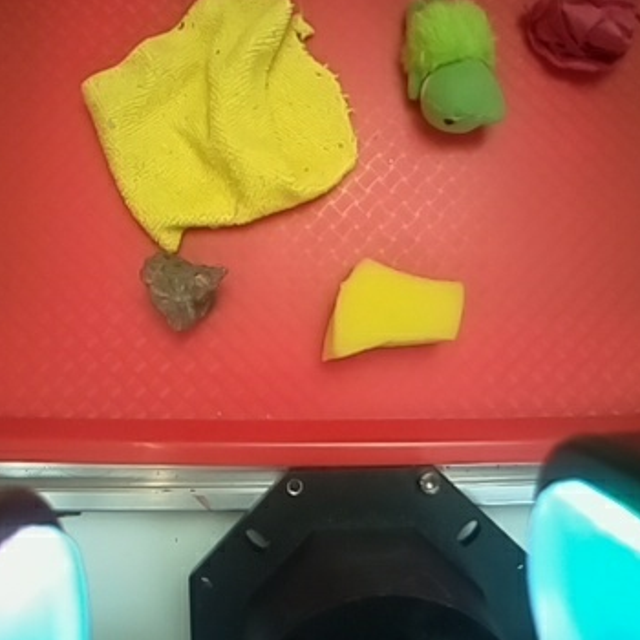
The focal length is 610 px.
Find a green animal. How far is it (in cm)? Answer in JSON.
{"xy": [448, 46], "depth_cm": 27.1}
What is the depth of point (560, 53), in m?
0.293
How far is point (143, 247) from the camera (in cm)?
29.1
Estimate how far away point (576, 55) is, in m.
0.288
